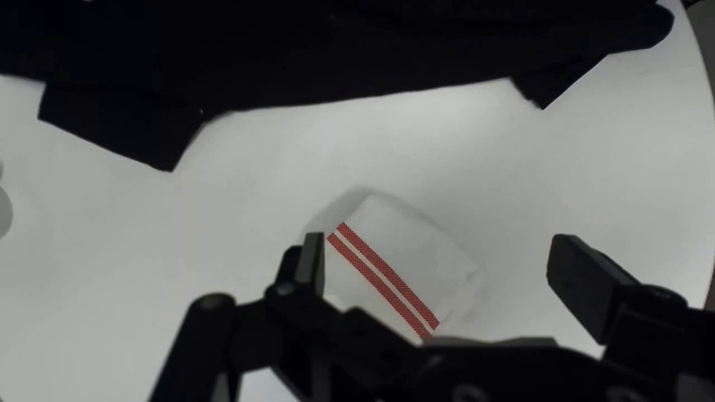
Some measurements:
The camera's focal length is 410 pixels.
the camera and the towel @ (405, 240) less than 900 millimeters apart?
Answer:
yep
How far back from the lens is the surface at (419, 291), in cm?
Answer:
41.5
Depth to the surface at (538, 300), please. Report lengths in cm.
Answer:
43.0
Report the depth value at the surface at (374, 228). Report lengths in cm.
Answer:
42.0
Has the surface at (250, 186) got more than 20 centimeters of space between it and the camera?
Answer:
yep
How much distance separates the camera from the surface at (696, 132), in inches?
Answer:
15.0
